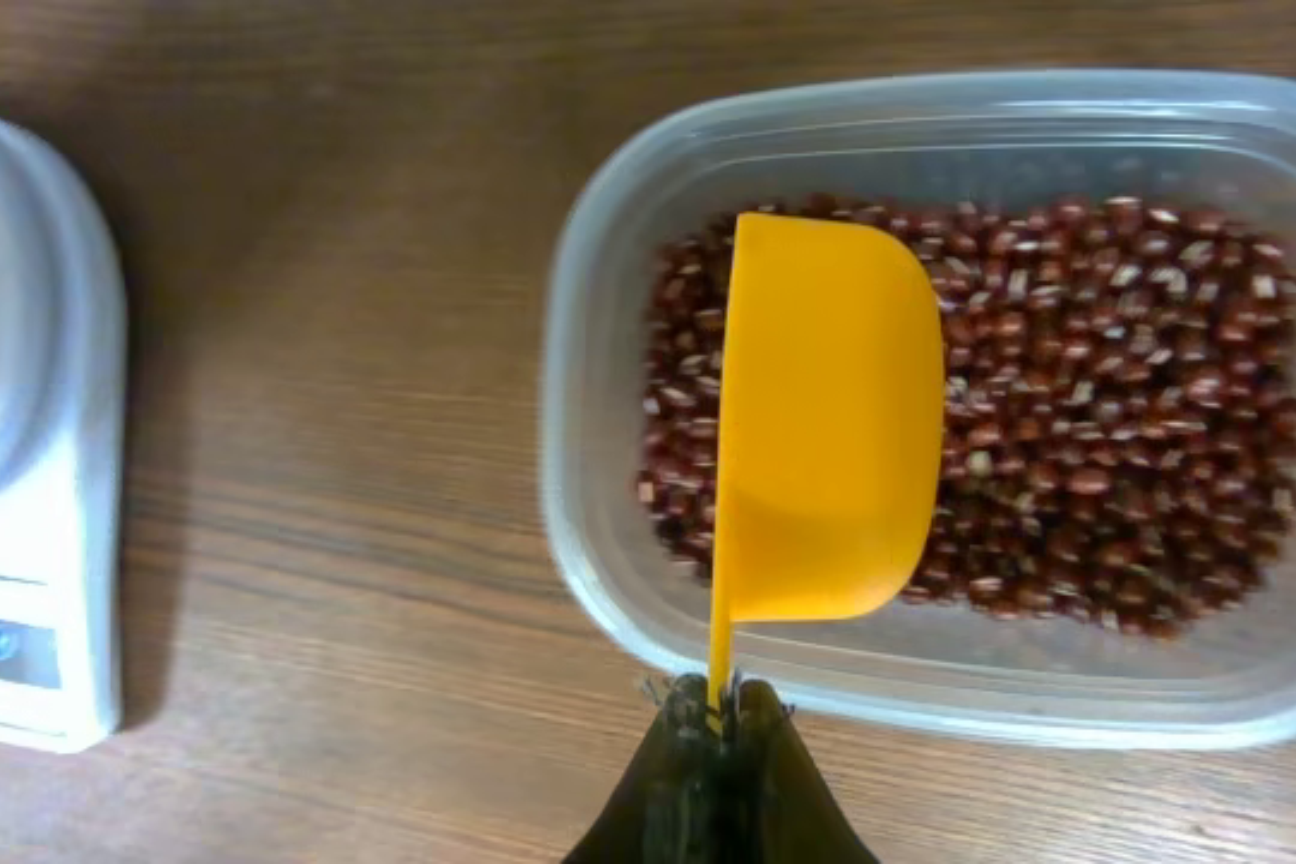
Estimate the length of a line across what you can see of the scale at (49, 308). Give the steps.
True size ≈ 21.0 cm
Edges: (47, 750), (48, 147)
Size in the image = √((48 - 47)² + (750 - 147)²) = 603 px
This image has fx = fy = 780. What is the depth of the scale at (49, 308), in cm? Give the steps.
Distance = focal length × true size / size in the image = 780 × 21.0 / 603 = 27.2 cm
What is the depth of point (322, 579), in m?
0.261
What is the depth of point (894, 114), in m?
0.146
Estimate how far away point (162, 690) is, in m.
0.276
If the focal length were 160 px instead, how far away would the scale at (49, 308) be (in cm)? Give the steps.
Distance = focal length × true size / size in the image = 160 × 21.0 / 603 = 5.6 cm
